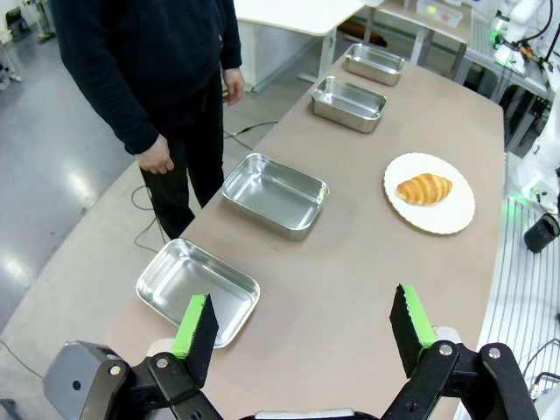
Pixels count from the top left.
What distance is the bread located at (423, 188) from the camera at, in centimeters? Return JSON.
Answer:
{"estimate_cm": 62.4}
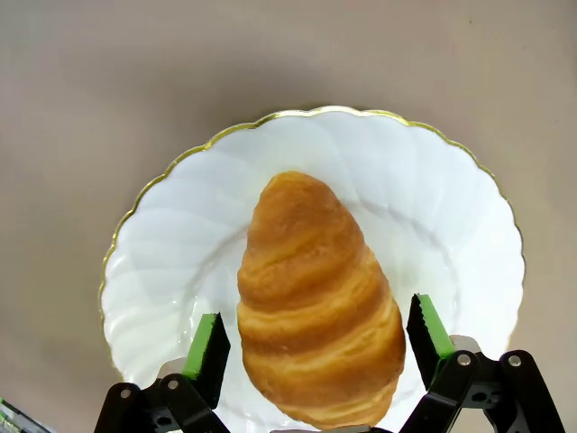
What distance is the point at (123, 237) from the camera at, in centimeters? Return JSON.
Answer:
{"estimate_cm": 12.3}
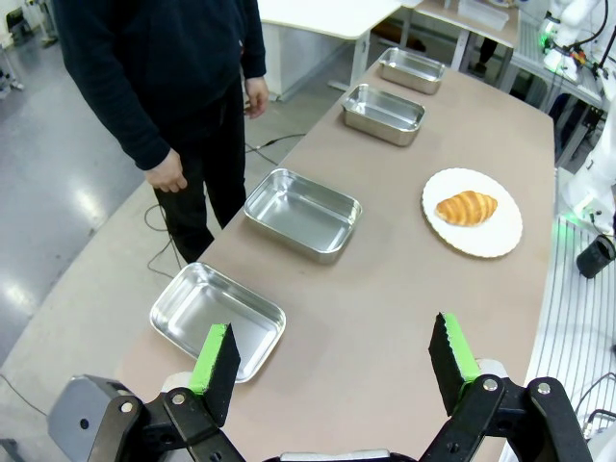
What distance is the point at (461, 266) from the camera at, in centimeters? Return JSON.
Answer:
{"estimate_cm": 59.6}
